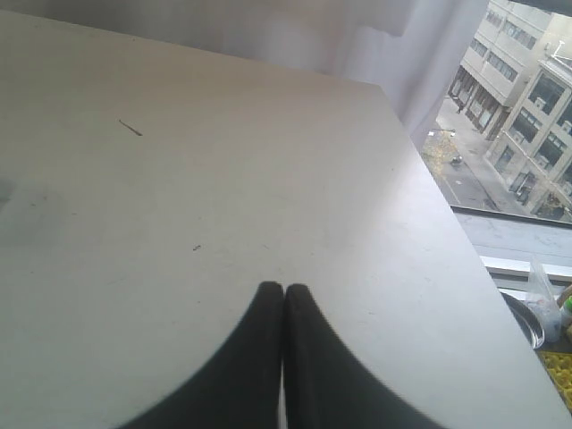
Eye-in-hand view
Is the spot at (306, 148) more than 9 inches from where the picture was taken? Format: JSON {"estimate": true}
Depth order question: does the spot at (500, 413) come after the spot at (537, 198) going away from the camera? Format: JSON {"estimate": false}
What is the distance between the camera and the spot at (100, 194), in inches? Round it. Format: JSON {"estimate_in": 13}
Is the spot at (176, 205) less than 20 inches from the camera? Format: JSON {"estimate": true}
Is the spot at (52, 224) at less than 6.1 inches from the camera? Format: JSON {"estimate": false}
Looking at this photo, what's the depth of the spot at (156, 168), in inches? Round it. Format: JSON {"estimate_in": 14}
